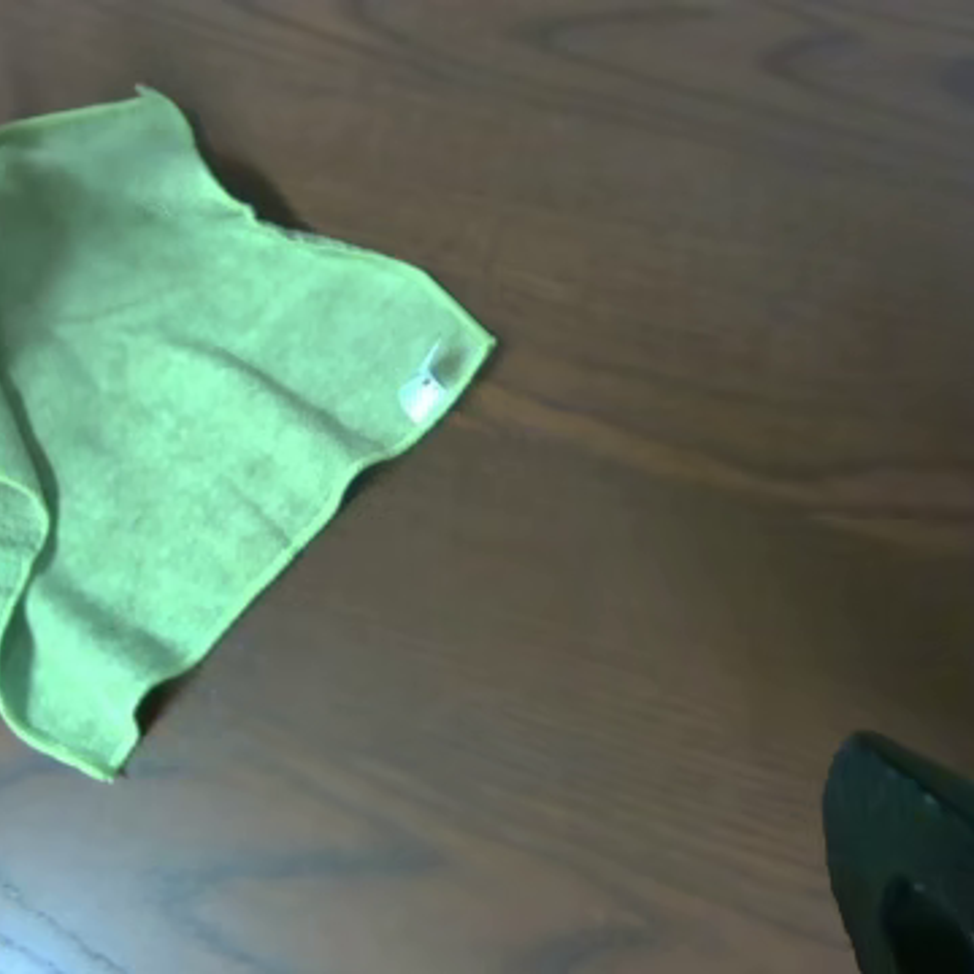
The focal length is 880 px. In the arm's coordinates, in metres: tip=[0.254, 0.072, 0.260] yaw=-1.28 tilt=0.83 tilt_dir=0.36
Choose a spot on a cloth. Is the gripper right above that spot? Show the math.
Cloth: pixel (128, 431)
Going straight down, the gripper lands at: (437, 841)
Error right in the image ≈ -0.143 m
Error up in the image ≈ 0.178 m
Image right, in the arm's axes = (cos(yaw), sin(yaw)) = (cos(-1.28), sin(-1.28)) = (0.287, -0.958)
Image up, in the arm's axes = (-sin(yaw), cos(yaw)) = (0.958, 0.287)
Move = error right * image right + error up * image up = -0.143 * (0.287, -0.958) + 0.178 * (0.958, 0.287) = (0.129, 0.188) m
New position = tip + move = (0.254, 0.072) + (0.129, 0.188) = (0.383, 0.260) m
Distance to move = sqrt(0.129^2 + 0.188^2) = 0.228 m
Lined up (within 0.02 m)? 0.228 >= 0.02, so no
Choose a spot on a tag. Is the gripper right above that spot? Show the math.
Tag: pixel (423, 385)
Going straight down, the gripper lands at: (437, 841)
Error right in the image ≈ -0.003 m
Error up in the image ≈ 0.198 m
Image right, in the arm's axes = (cos(yaw), sin(yaw)) = (cos(-1.28), sin(-1.28)) = (0.287, -0.958)
Image up, in the arm's axes = (-sin(yaw), cos(yaw)) = (0.958, 0.287)
Move = error right * image right + error up * image up = -0.003 * (0.287, -0.958) + 0.198 * (0.958, 0.287) = (0.189, 0.060) m
New position = tip + move = (0.254, 0.072) + (0.189, 0.060) = (0.443, 0.132) m
Distance to move = sqrt(0.189^2 + 0.060^2) = 0.198 m
Lined up (within 0.02 m)? 0.198 >= 0.02, so no
